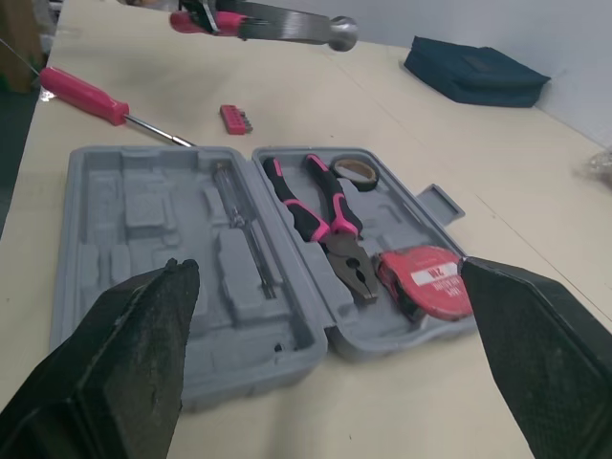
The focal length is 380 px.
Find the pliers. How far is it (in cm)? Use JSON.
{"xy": [349, 260], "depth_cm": 23.8}
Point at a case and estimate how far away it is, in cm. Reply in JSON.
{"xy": [143, 206], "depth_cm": 23.7}
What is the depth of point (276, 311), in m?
0.194
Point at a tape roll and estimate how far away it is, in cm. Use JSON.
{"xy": [358, 171], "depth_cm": 33.5}
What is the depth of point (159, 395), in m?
0.070
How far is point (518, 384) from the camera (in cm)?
7.4
